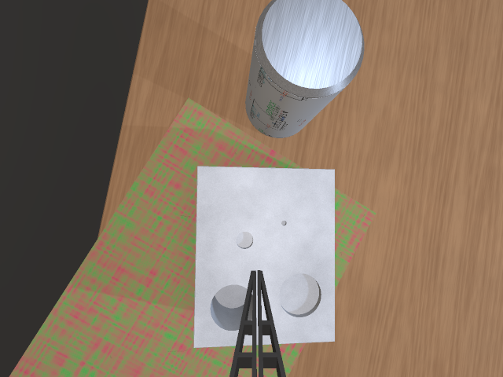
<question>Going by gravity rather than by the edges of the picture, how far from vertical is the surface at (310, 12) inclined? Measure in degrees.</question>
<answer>90 deg</answer>
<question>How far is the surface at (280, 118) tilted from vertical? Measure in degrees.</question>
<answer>0 deg</answer>
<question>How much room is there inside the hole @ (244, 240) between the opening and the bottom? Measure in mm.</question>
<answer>4 millimeters</answer>
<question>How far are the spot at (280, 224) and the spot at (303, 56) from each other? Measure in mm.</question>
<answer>124 millimeters</answer>
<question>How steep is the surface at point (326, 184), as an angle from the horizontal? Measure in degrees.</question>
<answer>0 deg</answer>
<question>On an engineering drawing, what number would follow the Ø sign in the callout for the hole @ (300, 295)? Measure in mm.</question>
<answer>37 millimeters</answer>
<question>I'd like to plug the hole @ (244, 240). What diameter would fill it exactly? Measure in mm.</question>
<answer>14 millimeters</answer>
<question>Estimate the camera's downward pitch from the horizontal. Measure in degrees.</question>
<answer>85 deg</answer>
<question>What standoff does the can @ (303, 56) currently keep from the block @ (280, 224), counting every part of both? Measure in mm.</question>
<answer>40 millimeters</answer>
